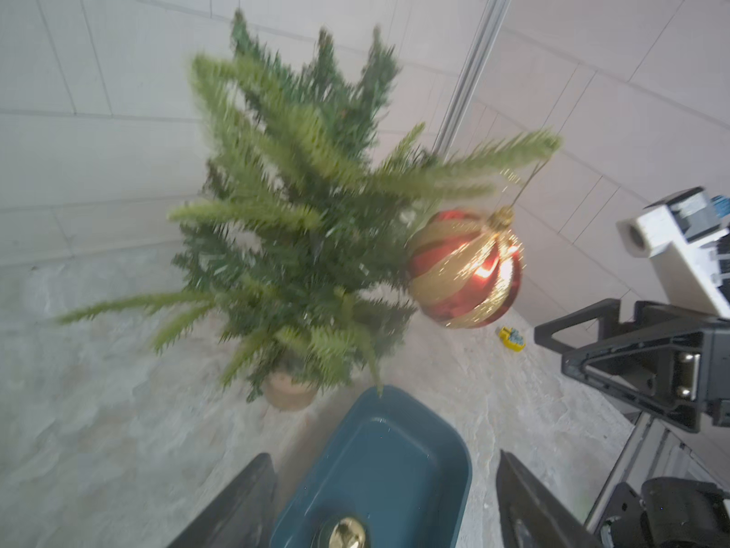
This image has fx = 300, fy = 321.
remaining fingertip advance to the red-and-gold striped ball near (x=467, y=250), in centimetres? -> 10.6 cm
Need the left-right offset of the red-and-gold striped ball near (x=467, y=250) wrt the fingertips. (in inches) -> right by 1.8 in
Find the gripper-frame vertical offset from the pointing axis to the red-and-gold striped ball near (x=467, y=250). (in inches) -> up by 1.0 in
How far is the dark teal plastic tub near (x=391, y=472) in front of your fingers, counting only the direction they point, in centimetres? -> 19.2 cm
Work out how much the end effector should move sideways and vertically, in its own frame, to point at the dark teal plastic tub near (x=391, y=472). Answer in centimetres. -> right by 0.6 cm, down by 29.5 cm
